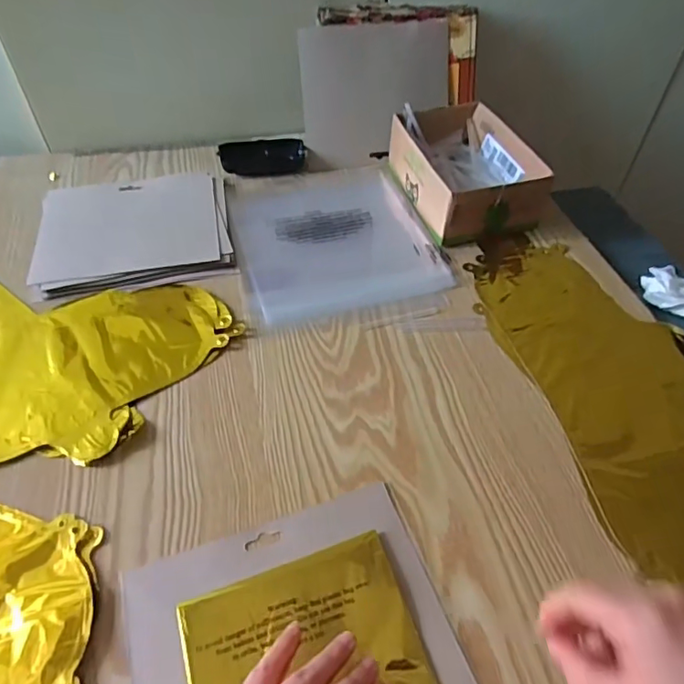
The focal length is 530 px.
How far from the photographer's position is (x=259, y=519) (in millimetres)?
390

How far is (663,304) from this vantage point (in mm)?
554

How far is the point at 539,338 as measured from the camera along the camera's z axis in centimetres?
50.9

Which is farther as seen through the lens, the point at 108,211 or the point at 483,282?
the point at 108,211

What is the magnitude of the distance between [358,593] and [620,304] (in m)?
0.39

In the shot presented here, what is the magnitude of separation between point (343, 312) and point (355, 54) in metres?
0.37

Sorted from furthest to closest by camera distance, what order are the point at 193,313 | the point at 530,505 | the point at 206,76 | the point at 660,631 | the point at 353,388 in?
the point at 206,76 → the point at 193,313 → the point at 353,388 → the point at 530,505 → the point at 660,631

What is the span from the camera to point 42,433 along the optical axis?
0.43 meters

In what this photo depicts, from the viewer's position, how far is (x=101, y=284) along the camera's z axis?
568 millimetres

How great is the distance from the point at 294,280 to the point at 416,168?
0.20m

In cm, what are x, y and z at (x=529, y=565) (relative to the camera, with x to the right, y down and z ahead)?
(13.1, 15.6, 37.0)

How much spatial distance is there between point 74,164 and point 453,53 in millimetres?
524

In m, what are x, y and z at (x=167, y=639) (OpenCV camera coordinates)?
(-0.109, 0.187, 0.333)

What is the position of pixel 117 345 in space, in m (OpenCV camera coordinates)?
(-0.209, 0.003, 0.492)

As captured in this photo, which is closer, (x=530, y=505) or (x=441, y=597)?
(x=441, y=597)

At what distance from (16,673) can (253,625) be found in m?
0.14

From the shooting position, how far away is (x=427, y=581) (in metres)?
0.36

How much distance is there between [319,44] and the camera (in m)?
0.66

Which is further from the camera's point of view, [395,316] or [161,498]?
[395,316]

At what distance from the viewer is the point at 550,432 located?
441mm

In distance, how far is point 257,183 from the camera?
0.70m

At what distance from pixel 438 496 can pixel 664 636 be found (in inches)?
6.99

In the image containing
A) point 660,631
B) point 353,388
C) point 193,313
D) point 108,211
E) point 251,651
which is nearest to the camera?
point 660,631
